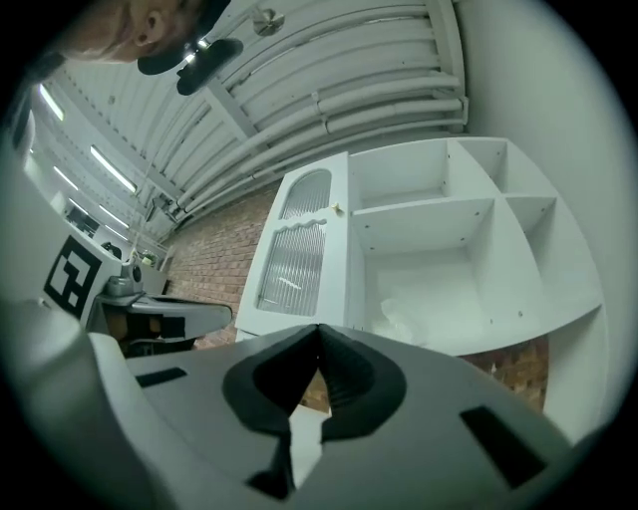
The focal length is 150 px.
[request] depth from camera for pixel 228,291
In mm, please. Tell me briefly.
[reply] From the lens, pixel 228,291 is about 887 millimetres away.
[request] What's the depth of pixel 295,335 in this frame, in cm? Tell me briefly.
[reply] Pixel 295,335 sits 8.9 centimetres from the camera.
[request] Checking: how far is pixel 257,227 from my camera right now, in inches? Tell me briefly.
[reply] The range from the camera to pixel 257,227 is 42.7 inches.
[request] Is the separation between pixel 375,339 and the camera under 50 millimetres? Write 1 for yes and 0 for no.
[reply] 0
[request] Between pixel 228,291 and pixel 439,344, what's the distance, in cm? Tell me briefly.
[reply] The distance of pixel 228,291 from pixel 439,344 is about 109.5 centimetres.
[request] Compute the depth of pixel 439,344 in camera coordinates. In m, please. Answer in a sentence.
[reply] Seen from the camera, pixel 439,344 lies at a depth of 0.333 metres.
